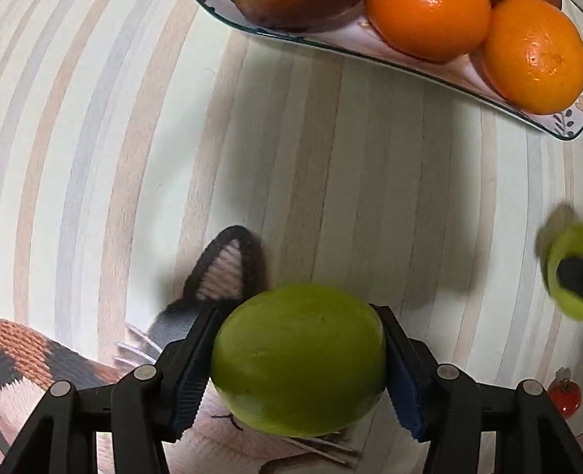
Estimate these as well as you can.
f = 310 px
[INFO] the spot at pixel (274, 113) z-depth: 131 millimetres
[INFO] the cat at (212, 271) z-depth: 129 millimetres
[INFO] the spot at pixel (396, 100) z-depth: 136 millimetres
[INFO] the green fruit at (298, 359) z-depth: 84 millimetres
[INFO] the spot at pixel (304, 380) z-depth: 83 millimetres
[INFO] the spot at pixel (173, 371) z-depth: 77 millimetres
